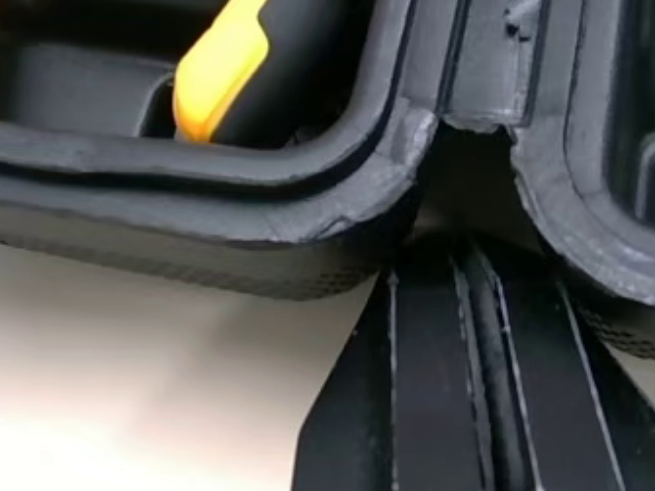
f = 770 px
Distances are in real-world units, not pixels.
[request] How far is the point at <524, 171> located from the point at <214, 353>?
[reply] Around 0.056m.
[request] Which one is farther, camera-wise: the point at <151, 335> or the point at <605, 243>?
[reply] The point at <151, 335>.
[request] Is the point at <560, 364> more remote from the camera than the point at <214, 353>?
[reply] No.
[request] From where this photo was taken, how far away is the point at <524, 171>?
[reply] Around 0.069m.
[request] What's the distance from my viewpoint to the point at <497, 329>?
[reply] Around 0.066m.
